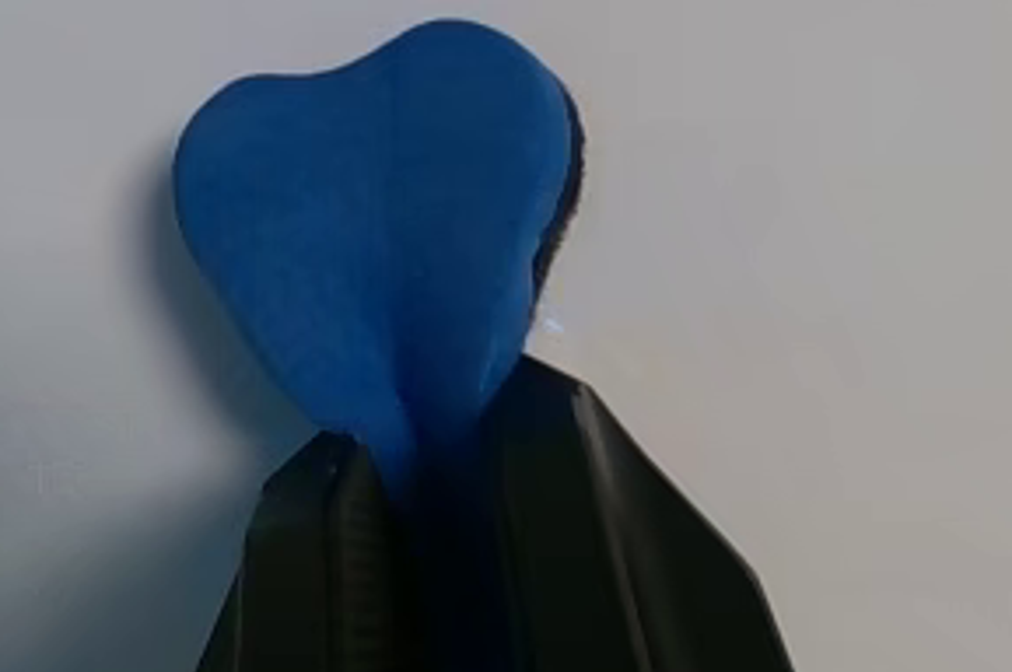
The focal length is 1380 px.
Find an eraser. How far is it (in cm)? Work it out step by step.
Position in the image: (372, 208)
Opposite edges: (240, 335), (575, 118)
Size in pixels = √((575 − 240)² + (335 − 118)²) = 399 px
Actual size ≈ 3.8 cm
Depth = focal length × actual size / size in pixels = 1380 × 3.8 / 399 = 13.1 cm
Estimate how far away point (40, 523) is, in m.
0.154
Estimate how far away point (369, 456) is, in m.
0.124
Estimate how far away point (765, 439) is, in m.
0.152
